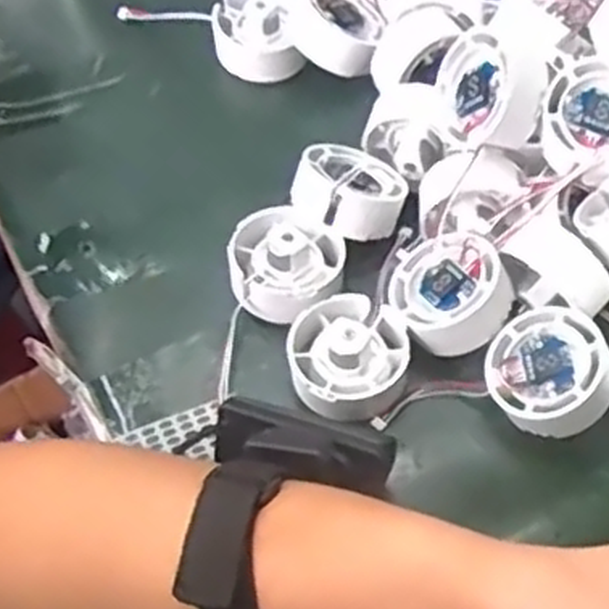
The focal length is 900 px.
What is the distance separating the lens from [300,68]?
54.1 cm

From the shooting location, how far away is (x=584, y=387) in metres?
0.37

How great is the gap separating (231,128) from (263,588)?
300 millimetres

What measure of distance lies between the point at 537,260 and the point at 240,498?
0.19m

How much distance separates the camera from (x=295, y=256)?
43.4 centimetres

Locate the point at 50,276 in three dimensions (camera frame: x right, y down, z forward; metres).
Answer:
(-0.121, -0.012, 0.461)

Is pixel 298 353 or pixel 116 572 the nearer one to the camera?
pixel 116 572

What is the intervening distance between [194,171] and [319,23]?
108mm

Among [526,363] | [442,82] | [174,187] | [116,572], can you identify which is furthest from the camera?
[174,187]

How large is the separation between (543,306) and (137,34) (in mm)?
306

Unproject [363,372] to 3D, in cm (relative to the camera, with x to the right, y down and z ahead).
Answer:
(2.7, 3.2, 40.9)

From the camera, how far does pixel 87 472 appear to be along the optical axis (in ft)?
1.13

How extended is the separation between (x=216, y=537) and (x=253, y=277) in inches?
6.18

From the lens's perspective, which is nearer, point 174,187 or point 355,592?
point 355,592

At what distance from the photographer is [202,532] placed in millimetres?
311

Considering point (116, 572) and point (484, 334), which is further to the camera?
point (484, 334)

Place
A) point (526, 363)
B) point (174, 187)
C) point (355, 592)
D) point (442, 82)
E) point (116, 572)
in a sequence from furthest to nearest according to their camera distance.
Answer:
point (174, 187) > point (442, 82) > point (526, 363) > point (116, 572) > point (355, 592)

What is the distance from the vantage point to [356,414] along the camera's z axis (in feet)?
1.33

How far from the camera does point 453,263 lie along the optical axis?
0.42 meters

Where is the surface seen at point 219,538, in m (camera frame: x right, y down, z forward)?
(-0.028, 0.080, 0.307)

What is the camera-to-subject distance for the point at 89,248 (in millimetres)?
471

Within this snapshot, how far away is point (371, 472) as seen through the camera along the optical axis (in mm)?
359
